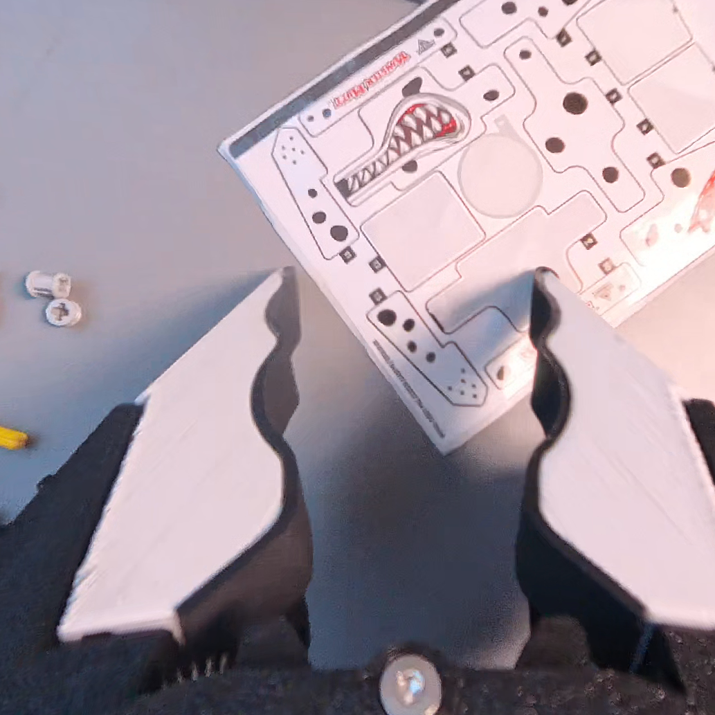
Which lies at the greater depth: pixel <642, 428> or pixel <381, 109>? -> pixel <381, 109>
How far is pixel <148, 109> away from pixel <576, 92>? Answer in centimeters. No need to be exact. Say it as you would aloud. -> twelve centimetres
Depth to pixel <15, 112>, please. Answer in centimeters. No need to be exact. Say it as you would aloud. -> seventeen centimetres
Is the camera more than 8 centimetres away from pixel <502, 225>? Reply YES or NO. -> YES
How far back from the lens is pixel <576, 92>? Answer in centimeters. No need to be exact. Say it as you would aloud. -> fifteen centimetres
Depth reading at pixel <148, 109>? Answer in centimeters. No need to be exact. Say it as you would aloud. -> sixteen centimetres
